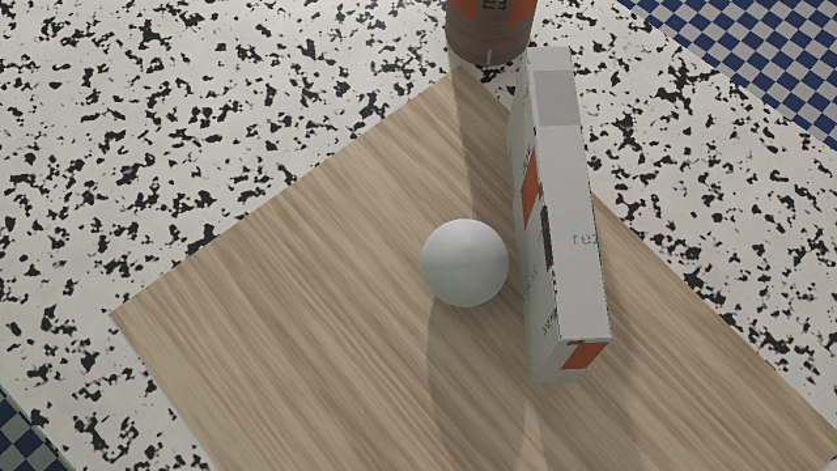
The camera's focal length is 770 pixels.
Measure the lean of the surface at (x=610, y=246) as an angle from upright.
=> 90 degrees
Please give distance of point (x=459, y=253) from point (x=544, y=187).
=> 70 millimeters
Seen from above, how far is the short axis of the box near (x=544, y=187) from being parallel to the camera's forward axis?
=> 88 degrees
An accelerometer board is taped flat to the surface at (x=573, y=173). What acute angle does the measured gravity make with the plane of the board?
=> 90 degrees
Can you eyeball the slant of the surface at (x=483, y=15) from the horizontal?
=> 90 degrees
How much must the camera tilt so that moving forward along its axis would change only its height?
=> 23 degrees
